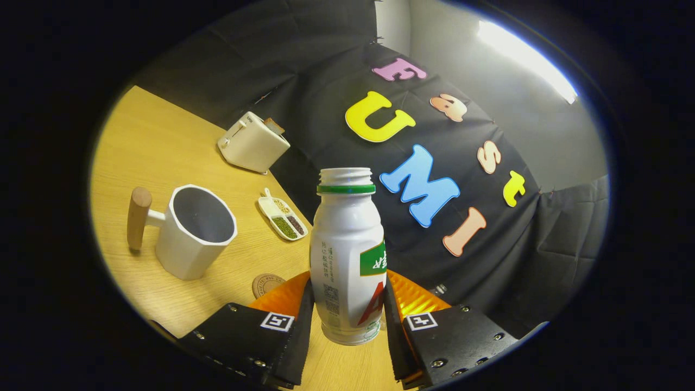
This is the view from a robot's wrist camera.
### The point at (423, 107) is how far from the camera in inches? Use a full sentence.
Relative to the camera, the point at (423, 107) sits at a depth of 27.7 inches.

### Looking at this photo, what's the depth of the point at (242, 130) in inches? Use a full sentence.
The depth of the point at (242, 130) is 15.6 inches.

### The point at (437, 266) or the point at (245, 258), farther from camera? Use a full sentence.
Between the point at (437, 266) and the point at (245, 258), the greater distance from the camera belongs to the point at (437, 266).

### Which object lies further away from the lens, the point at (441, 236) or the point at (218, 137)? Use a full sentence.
Comparing the point at (218, 137) and the point at (441, 236), the more distant object is the point at (441, 236).

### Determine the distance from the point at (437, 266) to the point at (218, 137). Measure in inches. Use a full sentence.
As the crow flies, the point at (437, 266) to the point at (218, 137) is 46.4 inches.

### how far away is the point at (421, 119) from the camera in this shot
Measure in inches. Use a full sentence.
The depth of the point at (421, 119) is 27.9 inches.

